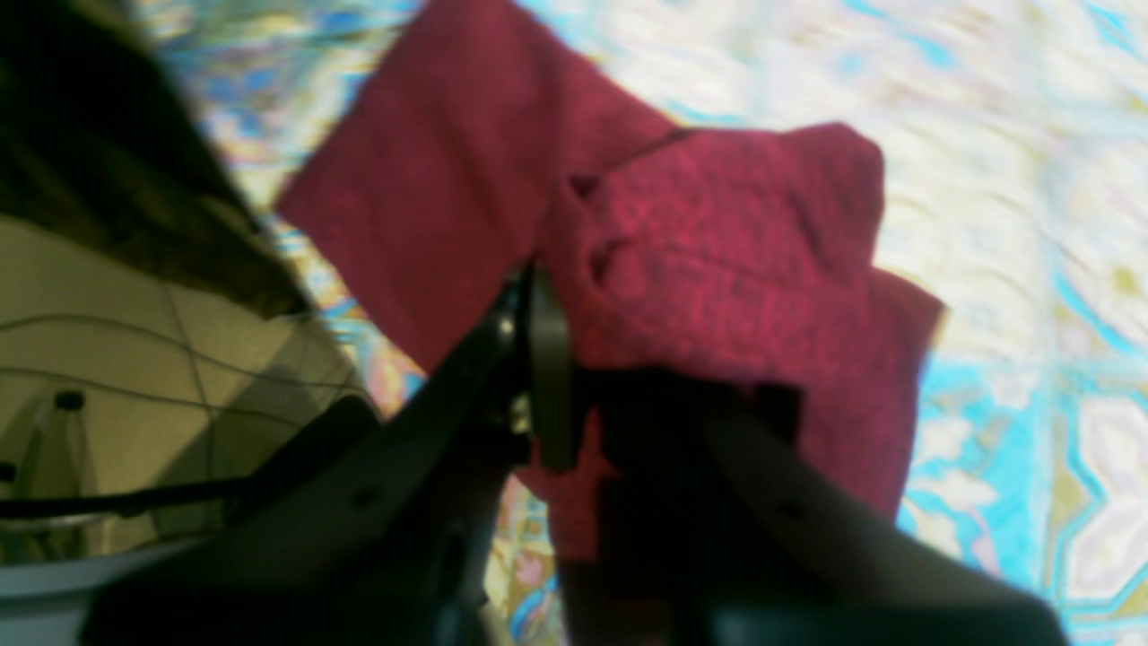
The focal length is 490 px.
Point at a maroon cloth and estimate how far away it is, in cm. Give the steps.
Pixel: (496, 162)
Edges: (328, 141), (930, 332)
Size in the image = sqrt((930 - 328)^2 + (332 - 141)^2) = 632 px
Real size ≈ 30.0 cm
Depth = focal length * real size / size in the image = 490 * 30.0 / 632 = 23.3 cm
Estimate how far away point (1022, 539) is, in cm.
16.2
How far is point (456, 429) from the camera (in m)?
0.070
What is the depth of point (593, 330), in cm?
8.8
